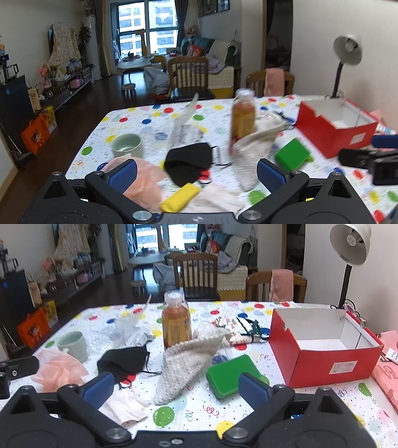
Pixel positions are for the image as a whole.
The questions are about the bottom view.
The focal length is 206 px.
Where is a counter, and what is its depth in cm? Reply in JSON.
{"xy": [205, 421], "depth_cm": 34.9}
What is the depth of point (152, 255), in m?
3.831
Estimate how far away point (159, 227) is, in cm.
449.6
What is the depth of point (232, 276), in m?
2.022
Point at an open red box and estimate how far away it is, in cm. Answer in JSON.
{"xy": [322, 359], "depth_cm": 33.5}
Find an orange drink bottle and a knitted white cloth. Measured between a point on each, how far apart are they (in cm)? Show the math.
Orange drink bottle: pixel (177, 320), depth ≈ 43.0 cm
Knitted white cloth: pixel (185, 364), depth ≈ 42.6 cm
Difference in the image plane ≈ 9.5 cm
Depth difference = 43.0 - 42.6 = 0.4 cm
Distance = sqrt(difference in the image plane^2 + depth difference^2) = sqrt(9.5^2 + 0.4^2) = 9.5 cm
